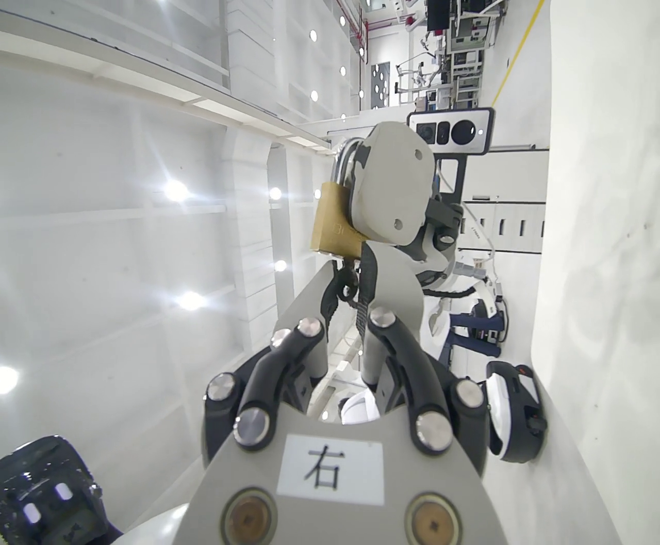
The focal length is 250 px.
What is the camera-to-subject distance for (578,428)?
25.8 cm

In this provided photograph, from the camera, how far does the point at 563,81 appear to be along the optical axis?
319 mm

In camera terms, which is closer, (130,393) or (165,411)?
(130,393)

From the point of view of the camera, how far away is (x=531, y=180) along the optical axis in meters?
1.59

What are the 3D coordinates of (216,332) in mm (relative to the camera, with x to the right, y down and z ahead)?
(-2648, 1680, 5399)

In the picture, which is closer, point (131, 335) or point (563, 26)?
point (563, 26)

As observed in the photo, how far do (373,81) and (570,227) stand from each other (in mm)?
8571

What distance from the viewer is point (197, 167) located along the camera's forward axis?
5.00m

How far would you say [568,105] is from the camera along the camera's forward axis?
1.018ft

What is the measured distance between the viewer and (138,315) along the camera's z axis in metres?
4.39

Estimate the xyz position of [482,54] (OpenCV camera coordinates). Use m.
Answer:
(2.963, -4.062, 4.688)

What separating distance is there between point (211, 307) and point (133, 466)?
10.489 feet

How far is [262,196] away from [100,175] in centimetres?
289.1

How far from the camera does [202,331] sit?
516.9cm

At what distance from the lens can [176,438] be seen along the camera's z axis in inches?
183.32

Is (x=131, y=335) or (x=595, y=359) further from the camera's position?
(x=131, y=335)

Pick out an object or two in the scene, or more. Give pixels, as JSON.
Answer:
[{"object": "key", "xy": [344, 281]}, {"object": "steel shackle", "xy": [346, 153]}, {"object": "brass lock", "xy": [335, 220]}]

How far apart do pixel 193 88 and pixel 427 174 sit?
4.97 meters
